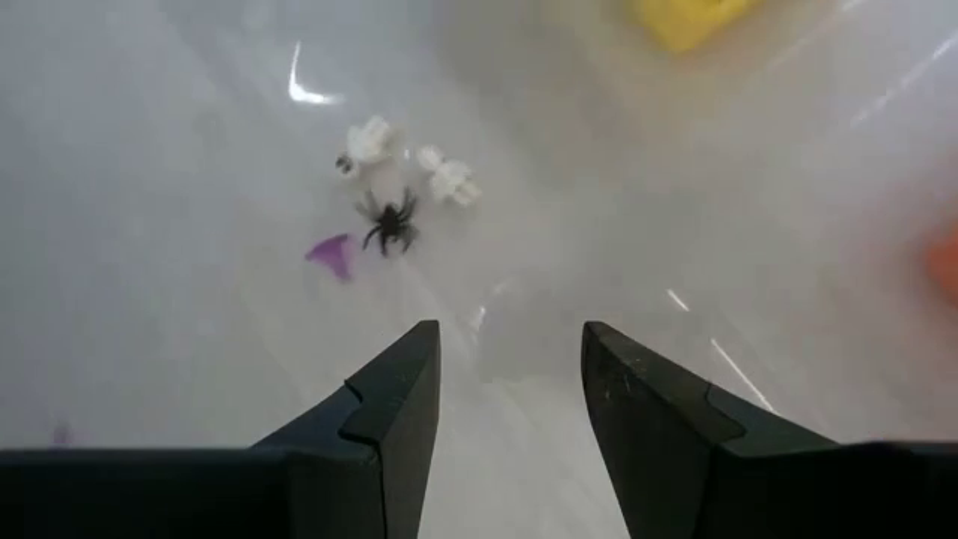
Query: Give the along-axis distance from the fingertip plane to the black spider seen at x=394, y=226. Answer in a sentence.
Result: Along where the gripper points, the separation between its tips and the black spider seen at x=394, y=226 is 135 mm.
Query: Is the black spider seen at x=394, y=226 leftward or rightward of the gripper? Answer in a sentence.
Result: In the photo, the black spider seen at x=394, y=226 is found to the left of the gripper.
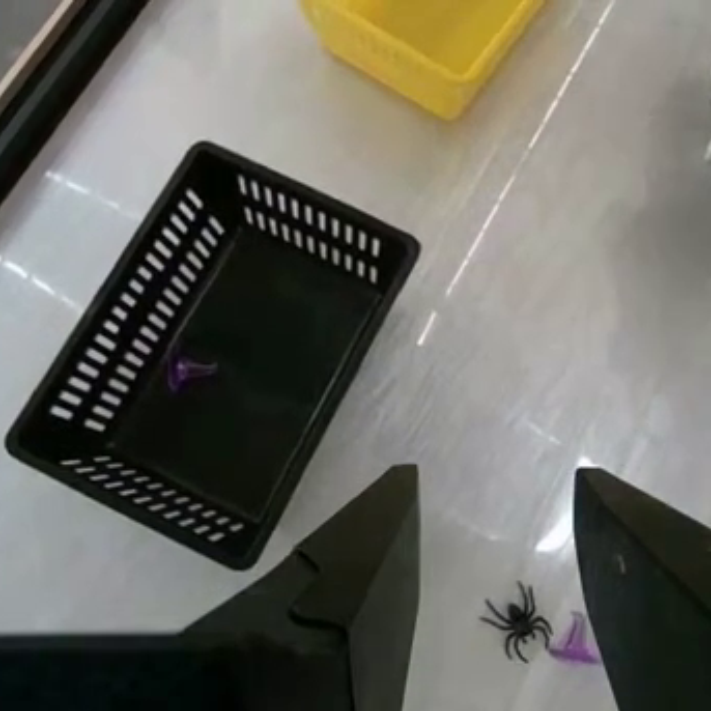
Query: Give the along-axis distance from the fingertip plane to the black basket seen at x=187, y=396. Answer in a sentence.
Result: Along where the gripper points, the separation between its tips and the black basket is 202 mm.
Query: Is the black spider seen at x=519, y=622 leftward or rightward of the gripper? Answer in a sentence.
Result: In the photo, the black spider seen at x=519, y=622 is found to the right of the gripper.
